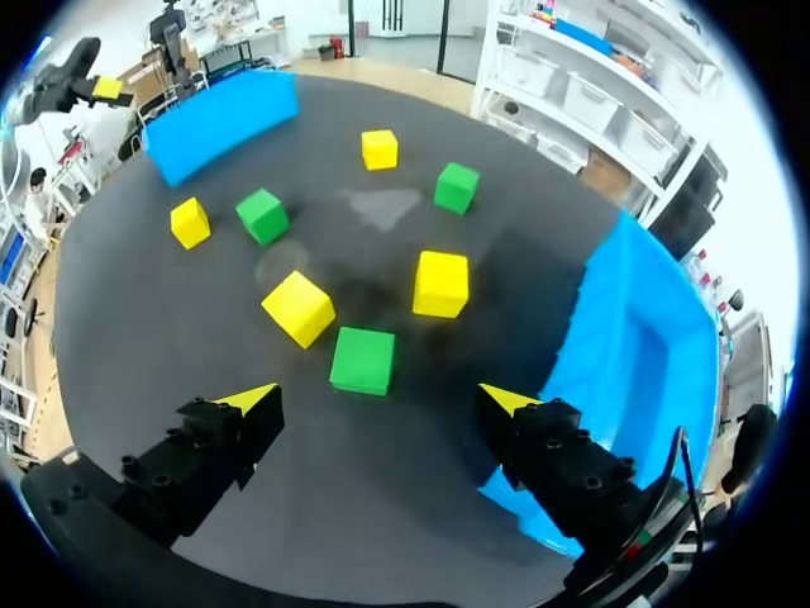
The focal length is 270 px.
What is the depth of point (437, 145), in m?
0.28
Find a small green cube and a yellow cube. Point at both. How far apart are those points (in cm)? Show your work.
Small green cube: at (457, 184), depth ≈ 20.2 cm
Yellow cube: at (296, 304), depth ≈ 14.4 cm
Difference across the image ≈ 14.5 cm
Depth difference = 20.2 - 14.4 = 5.8 cm
Distance = √(difference across the image² + depth difference²) = √(14.5² + 5.8²) = 15.6 cm
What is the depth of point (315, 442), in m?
0.14
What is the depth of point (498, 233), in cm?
21.4
